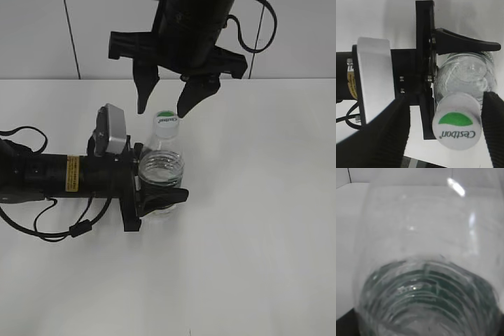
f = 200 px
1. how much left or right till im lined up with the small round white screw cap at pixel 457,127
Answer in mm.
right by 7 mm
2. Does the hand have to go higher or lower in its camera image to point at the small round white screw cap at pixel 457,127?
down
